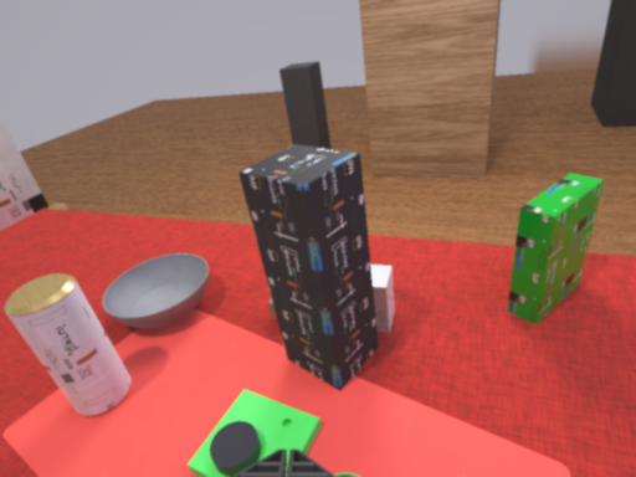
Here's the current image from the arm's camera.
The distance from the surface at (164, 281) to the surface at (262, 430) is 11.2 inches.
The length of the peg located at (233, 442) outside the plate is 0.5 inches.
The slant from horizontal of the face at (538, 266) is 90 degrees.
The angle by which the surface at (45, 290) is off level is 0 degrees.
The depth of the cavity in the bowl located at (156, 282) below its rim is 1.3 inches.
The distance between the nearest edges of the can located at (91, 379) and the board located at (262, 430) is 4.4 inches.
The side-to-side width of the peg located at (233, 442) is 1.5 inches.
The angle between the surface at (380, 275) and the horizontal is 1 degree.
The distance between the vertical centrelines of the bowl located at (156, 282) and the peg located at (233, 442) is 9.6 inches.
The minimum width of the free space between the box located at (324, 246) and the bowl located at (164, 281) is 5.1 inches.
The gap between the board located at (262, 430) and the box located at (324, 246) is 1.4 inches.
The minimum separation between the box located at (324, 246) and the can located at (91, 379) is 6.2 inches.
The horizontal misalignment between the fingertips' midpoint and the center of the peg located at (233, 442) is 4.9 inches.
